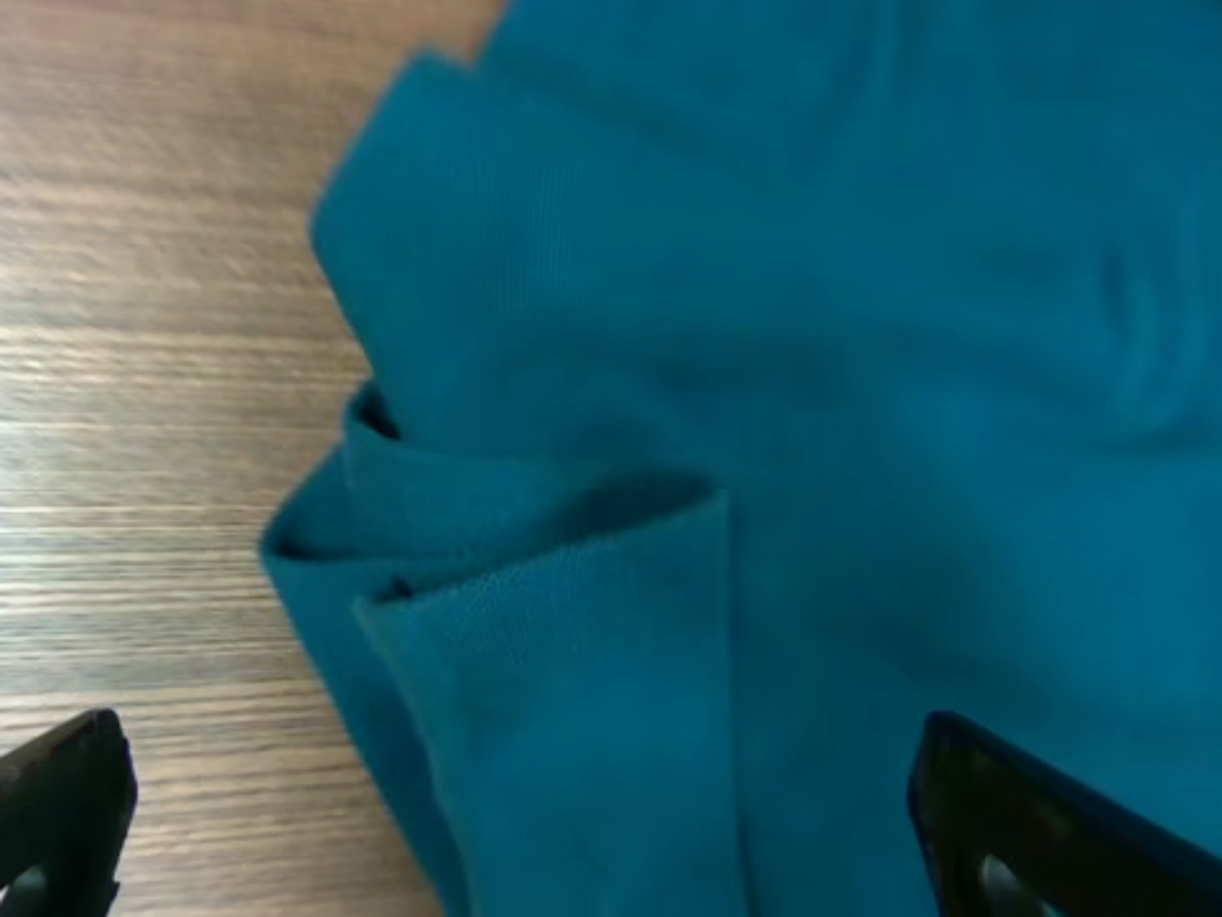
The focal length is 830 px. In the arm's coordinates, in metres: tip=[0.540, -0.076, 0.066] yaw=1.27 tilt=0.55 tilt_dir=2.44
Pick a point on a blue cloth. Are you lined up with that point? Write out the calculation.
Blue cloth: at (836, 281)
Going straight down, the gripper lands at: (439, 645)
Offset right in the picture ≈ 0.093 m
Offset up in the picture ≈ 0.080 m
Picture right, in the arm's axes = (cos(yaw), sin(yaw)) = (cos(1.27), sin(1.27)) = (0.296, 0.955)
Picture up, in the arm's axes = (-sin(yaw), cos(yaw)) = (-0.955, 0.296)
Move = offset right * picture right + offset up * picture up = 0.093 * (0.296, 0.955) + 0.080 * (-0.955, 0.296) = (-0.049, 0.112) m
Goal = tip + move = (0.540, -0.076) + (-0.049, 0.112) = (0.491, 0.036) m
Length of the move = sqrt((-0.049)^2 + 0.112^2) = 0.122 m
Lined up (within 0.02 m)? 0.122 >= 0.02, so no
